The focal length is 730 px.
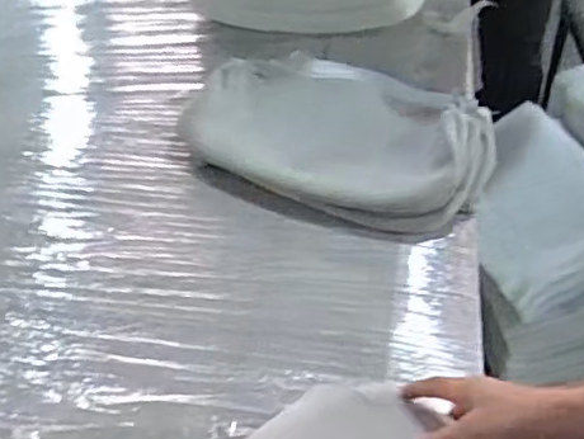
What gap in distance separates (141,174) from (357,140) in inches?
12.98

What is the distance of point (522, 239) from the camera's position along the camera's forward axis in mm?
1344

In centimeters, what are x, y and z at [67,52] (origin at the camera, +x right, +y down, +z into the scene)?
(-43.5, -32.4, 140.8)

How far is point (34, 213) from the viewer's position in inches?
41.74

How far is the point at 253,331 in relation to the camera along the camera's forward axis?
0.866 meters

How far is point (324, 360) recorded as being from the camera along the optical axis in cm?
82.4

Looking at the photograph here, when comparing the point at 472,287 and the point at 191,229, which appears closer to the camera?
the point at 472,287

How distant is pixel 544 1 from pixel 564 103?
2.074 ft

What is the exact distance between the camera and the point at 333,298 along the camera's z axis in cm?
89.7

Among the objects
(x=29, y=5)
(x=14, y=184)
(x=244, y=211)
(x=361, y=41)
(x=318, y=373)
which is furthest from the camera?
(x=29, y=5)

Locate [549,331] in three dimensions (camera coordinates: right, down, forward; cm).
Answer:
(46.2, 20.2, 131.3)

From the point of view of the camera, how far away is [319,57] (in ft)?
4.104

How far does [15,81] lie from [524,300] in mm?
1010

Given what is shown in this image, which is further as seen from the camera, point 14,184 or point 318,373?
point 14,184

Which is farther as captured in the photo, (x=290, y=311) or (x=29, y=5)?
(x=29, y=5)

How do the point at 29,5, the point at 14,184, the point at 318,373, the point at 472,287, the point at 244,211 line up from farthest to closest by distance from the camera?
the point at 29,5, the point at 14,184, the point at 244,211, the point at 472,287, the point at 318,373

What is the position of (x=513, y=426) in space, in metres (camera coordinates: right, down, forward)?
(0.184, 0.172, 0.608)

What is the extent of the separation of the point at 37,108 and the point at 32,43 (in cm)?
25.2

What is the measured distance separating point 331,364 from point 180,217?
33.3 cm

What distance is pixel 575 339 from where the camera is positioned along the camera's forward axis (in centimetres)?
131.6

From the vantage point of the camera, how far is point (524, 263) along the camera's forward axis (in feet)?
4.279

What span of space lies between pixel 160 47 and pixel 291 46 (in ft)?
0.811

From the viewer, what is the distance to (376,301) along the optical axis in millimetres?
889
